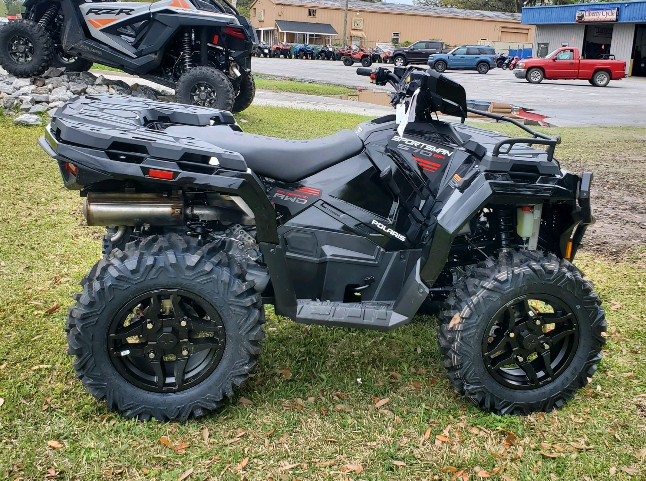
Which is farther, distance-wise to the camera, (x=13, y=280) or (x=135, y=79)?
(x=135, y=79)

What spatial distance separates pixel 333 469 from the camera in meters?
2.88

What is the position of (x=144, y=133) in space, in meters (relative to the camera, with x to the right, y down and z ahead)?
(-0.88, -0.53, 2.96)

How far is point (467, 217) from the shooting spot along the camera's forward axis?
3090 millimetres

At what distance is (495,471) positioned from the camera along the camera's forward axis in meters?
2.90

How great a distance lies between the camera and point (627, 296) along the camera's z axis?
191 inches

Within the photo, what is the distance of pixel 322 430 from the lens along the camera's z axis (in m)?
3.15

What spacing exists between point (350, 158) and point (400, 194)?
0.35m

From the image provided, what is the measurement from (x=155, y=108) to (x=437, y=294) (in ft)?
6.76

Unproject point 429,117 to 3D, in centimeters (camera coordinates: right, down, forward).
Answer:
(61, -70, 340)

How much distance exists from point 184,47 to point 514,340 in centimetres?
872

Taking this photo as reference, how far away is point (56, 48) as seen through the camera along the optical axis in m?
11.6

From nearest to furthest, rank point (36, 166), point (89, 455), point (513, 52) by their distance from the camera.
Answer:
1. point (89, 455)
2. point (36, 166)
3. point (513, 52)

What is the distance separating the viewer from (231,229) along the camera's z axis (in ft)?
11.2

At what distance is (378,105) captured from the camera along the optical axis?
624 inches

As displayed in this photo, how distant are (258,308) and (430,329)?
166 centimetres

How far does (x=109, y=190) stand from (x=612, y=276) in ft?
14.0

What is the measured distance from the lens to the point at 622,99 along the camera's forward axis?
21062 millimetres

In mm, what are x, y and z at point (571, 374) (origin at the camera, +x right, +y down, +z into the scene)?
(1382, 748, 3322)

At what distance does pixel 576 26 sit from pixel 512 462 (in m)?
45.9

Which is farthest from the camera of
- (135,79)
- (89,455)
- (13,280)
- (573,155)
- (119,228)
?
(135,79)

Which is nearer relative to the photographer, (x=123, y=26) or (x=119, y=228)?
(x=119, y=228)

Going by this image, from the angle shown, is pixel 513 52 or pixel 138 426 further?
pixel 513 52
